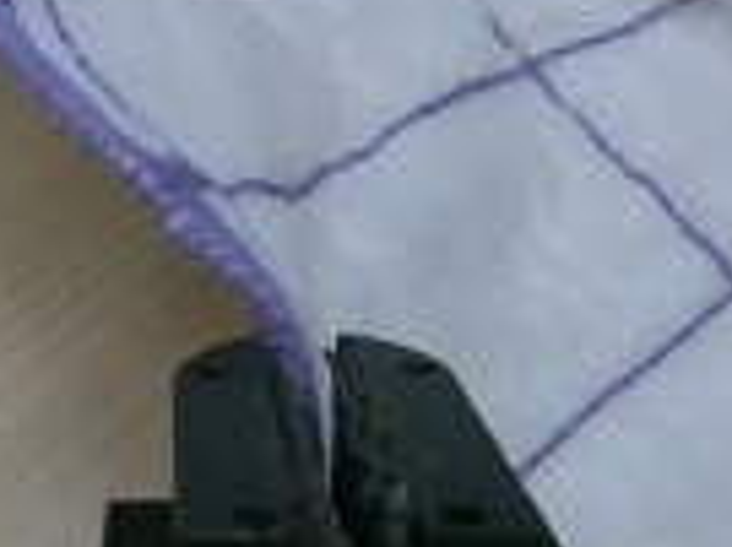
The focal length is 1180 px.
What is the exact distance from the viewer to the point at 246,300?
0.11 meters

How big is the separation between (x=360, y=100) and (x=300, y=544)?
9.6 centimetres

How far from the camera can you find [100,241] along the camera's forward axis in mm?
145

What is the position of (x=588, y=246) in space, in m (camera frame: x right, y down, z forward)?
(0.028, -0.003, 0.158)

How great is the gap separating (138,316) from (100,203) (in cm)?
1.7

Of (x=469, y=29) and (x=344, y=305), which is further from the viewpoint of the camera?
(x=469, y=29)

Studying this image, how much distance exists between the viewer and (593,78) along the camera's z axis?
17.8cm

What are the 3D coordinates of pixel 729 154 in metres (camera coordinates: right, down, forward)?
(0.050, -0.016, 0.175)

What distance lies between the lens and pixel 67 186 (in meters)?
0.15

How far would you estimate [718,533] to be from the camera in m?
0.13

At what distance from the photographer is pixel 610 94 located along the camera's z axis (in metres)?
0.18

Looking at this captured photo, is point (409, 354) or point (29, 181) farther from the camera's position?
point (29, 181)

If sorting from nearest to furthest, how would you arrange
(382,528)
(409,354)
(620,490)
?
(382,528) < (409,354) < (620,490)

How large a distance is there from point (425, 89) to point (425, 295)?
0.04m

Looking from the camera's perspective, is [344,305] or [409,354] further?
[344,305]

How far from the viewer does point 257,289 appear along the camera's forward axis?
0.11 metres

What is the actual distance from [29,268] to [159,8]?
0.04 m

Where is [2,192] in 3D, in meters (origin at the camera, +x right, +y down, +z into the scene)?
(-0.046, -0.010, 0.146)

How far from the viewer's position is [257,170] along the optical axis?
141 mm

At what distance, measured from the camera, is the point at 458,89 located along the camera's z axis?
170 millimetres

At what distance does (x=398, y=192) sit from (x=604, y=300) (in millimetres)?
29

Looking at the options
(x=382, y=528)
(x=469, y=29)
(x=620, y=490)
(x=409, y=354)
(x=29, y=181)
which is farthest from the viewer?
(x=469, y=29)

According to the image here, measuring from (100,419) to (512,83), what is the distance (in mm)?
79
